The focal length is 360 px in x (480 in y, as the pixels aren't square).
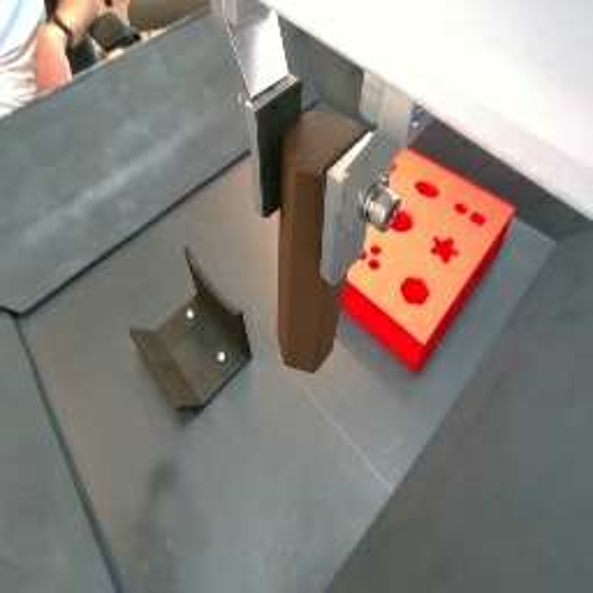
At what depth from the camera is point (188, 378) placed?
1.499 feet

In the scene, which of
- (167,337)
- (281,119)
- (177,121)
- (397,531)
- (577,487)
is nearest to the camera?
(281,119)

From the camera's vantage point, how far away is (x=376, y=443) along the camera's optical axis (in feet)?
1.322

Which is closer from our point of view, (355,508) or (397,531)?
(397,531)

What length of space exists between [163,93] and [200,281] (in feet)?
1.050

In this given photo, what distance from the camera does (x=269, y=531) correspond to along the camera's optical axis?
0.368 metres

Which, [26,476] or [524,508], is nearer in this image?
[524,508]

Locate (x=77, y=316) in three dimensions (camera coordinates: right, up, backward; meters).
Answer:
(-0.317, -0.022, -0.535)

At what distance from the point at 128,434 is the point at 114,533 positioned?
8.5 centimetres

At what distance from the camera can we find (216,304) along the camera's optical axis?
465 millimetres

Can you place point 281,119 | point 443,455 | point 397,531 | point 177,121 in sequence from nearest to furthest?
1. point 281,119
2. point 397,531
3. point 443,455
4. point 177,121

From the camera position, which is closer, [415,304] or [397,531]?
[397,531]

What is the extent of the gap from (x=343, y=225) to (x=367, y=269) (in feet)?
1.141

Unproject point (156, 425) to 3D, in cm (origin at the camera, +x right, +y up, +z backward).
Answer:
(-16.2, -11.7, -43.7)

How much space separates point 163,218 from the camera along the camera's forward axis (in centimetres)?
62.7

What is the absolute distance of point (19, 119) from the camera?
1.791 ft

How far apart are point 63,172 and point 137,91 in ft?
0.530

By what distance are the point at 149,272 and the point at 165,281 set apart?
0.113ft

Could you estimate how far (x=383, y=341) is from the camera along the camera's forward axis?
1.516 ft

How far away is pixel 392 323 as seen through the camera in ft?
1.404

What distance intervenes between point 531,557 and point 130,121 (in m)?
0.675

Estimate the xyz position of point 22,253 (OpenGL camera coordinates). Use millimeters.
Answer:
(-406, 49, -543)

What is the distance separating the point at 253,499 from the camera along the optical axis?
0.385 metres
